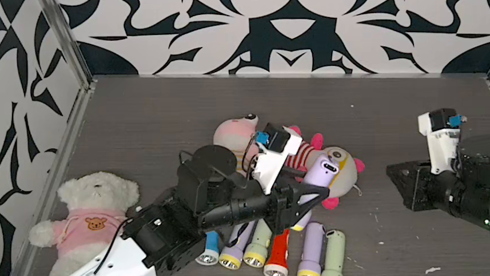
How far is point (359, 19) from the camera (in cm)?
113.0
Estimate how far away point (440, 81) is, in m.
1.255
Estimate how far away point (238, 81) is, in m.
1.254
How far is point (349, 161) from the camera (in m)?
0.975
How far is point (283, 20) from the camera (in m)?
1.140
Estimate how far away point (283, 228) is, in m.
0.596
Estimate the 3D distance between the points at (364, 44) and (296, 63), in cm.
19.8
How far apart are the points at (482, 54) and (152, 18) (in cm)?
91.1
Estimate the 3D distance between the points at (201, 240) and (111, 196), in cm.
41.4
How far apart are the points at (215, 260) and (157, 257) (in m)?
0.397
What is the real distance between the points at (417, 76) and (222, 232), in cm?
86.6
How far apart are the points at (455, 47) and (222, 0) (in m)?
0.652
